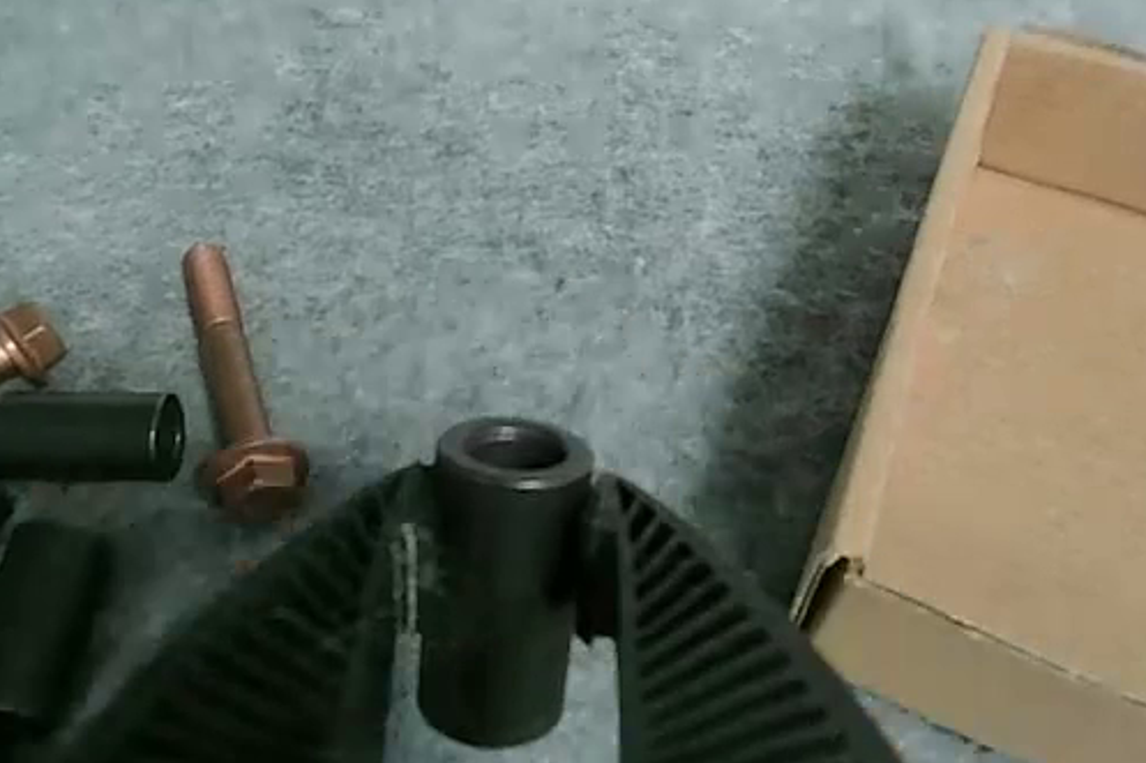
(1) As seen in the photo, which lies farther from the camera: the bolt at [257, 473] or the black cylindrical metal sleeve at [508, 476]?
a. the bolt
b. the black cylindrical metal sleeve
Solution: a
